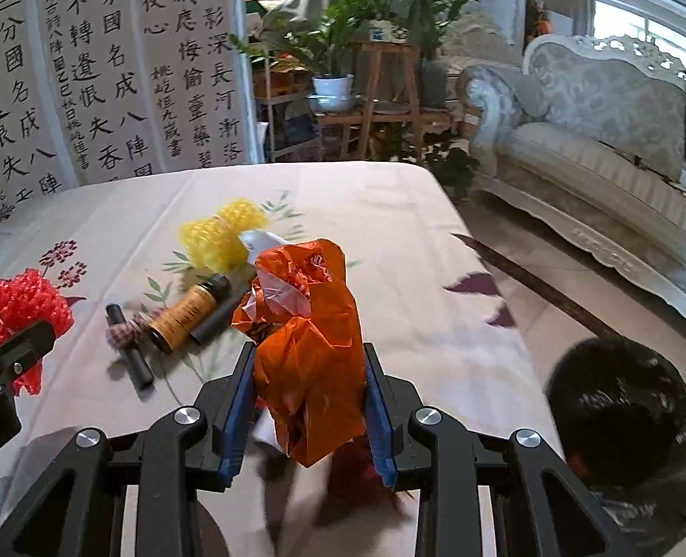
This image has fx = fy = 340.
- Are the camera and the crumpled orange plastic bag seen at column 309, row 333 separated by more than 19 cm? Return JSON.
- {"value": false}
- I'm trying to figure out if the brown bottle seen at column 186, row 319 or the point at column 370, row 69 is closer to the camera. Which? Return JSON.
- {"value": "brown bottle seen at column 186, row 319"}
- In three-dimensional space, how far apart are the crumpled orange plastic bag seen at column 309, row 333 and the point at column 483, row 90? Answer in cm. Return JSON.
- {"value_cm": 162.6}
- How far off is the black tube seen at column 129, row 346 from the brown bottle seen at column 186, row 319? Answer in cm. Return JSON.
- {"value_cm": 4.8}
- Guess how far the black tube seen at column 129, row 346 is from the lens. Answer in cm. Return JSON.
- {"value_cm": 19.7}
